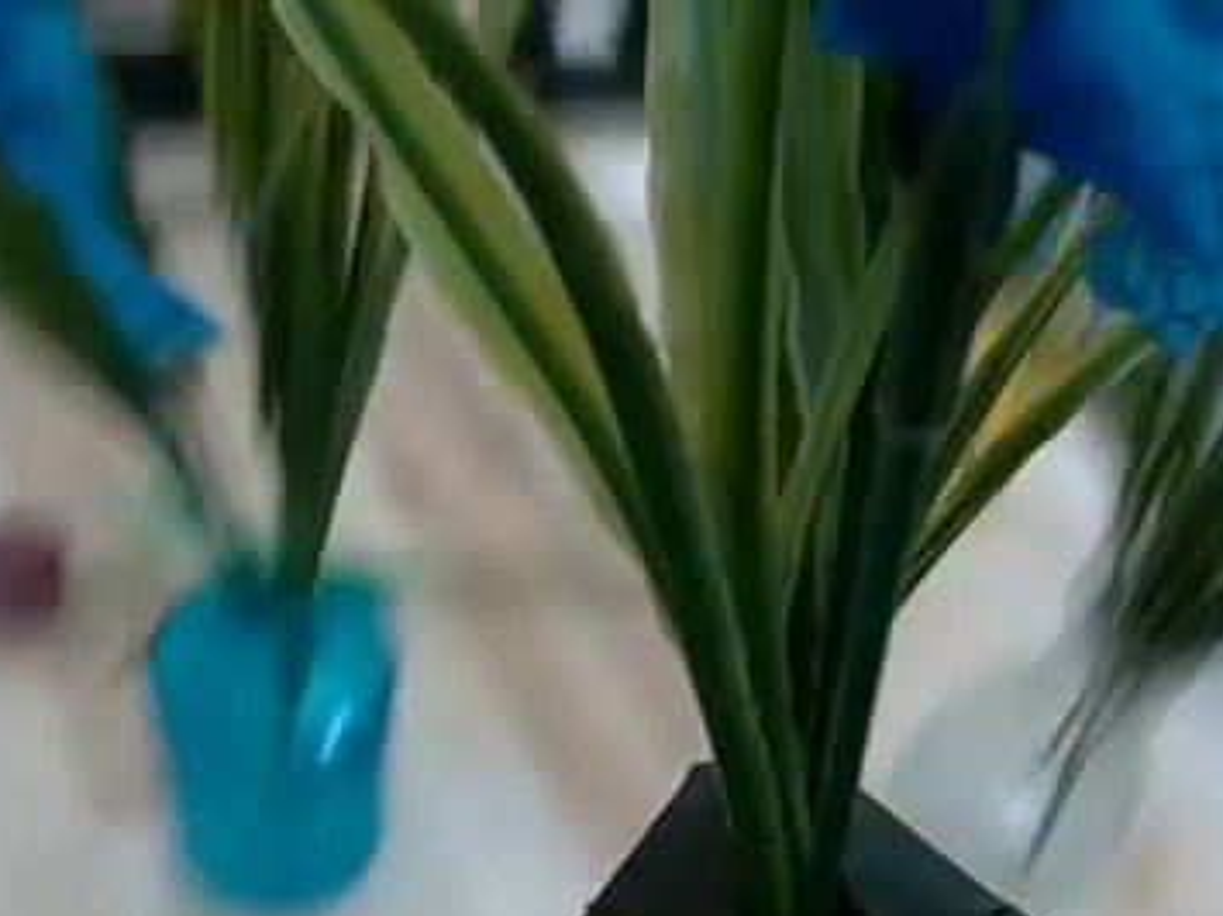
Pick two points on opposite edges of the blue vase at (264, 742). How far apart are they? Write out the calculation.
True size ~ 5.5 cm
Edges: (167, 742), (387, 742)
Size in pixels = 387 - 167 = 220 px
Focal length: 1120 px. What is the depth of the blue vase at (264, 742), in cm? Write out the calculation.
Distance = focal length * true size / size in pixels = 1120 * 5.5 / 220 = 28.0 cm
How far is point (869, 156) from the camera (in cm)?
7.1
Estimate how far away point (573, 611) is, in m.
0.45
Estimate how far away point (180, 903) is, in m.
0.33
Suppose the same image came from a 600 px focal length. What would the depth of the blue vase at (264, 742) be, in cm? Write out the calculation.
Distance = focal length * true size / size in pixels = 600 * 5.5 / 220 = 15.0 cm
